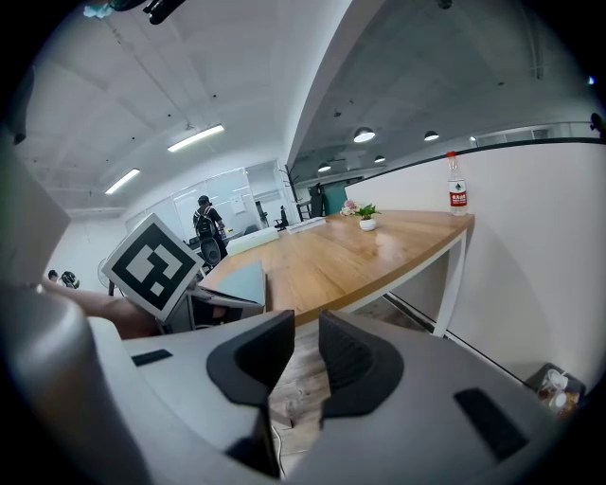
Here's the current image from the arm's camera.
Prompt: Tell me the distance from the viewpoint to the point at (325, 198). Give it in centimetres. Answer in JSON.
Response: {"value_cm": 182.7}

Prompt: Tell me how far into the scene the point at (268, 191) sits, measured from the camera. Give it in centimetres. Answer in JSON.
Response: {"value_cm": 402.7}

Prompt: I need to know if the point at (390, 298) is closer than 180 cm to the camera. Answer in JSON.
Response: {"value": true}

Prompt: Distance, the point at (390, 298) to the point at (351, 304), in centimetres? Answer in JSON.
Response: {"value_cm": 107.4}

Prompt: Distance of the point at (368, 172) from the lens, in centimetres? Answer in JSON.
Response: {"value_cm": 536.7}

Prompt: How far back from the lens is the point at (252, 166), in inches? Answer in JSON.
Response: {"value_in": 139.5}

